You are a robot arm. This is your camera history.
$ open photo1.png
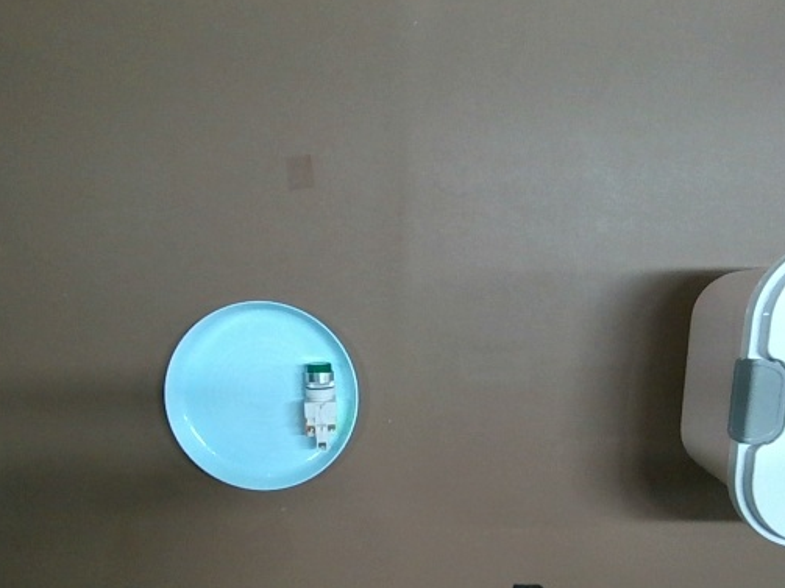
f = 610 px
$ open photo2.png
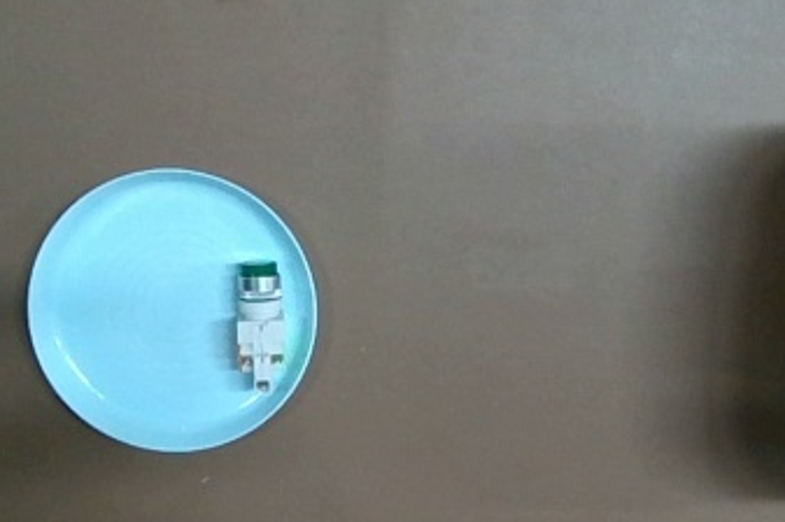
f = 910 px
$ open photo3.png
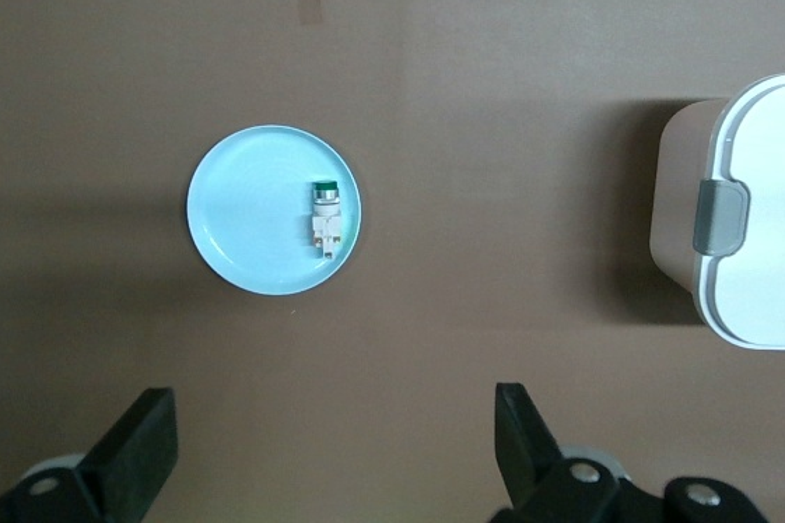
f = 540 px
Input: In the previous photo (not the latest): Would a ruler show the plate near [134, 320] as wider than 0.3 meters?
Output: no
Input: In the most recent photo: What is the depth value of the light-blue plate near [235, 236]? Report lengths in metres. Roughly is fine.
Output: 0.59 meters
